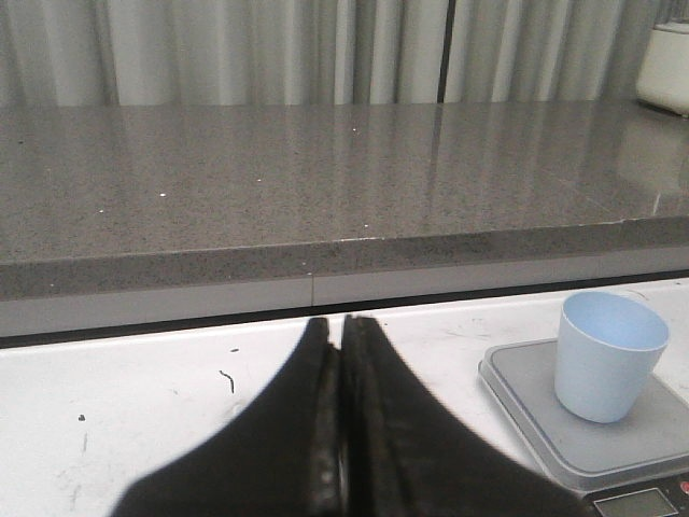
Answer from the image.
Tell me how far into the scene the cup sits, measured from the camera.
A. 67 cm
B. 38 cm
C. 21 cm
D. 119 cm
B
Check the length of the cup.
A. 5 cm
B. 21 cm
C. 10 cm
C
